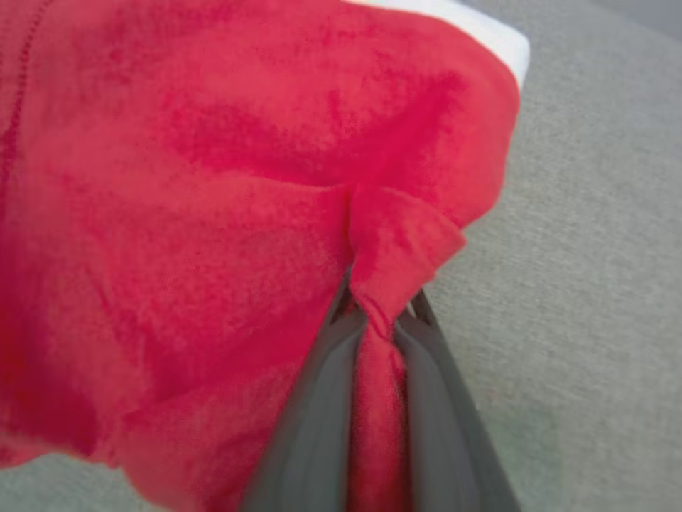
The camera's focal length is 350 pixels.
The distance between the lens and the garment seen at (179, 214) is 129 millimeters.
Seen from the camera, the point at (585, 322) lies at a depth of 128 millimeters.
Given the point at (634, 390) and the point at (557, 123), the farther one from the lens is the point at (557, 123).
